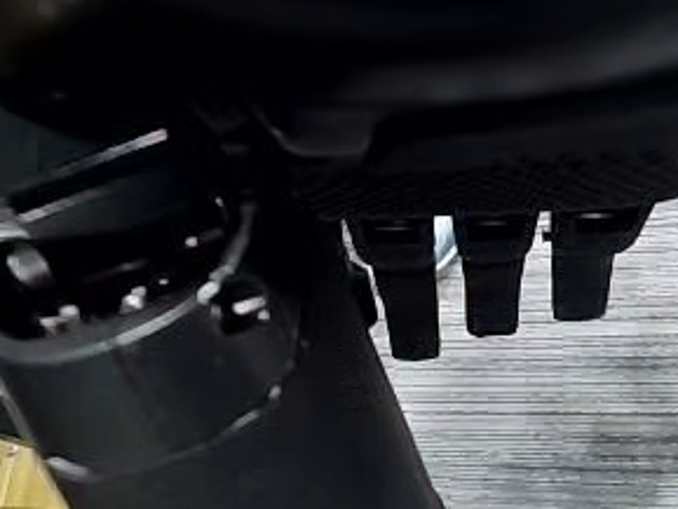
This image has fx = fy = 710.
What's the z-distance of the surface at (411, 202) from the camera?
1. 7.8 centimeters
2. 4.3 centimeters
1
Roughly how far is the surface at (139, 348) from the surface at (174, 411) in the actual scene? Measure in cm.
0.8 centimeters.
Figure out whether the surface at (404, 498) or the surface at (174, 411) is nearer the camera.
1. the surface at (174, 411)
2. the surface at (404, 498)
1
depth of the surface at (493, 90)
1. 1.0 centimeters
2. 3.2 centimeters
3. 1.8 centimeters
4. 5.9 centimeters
4
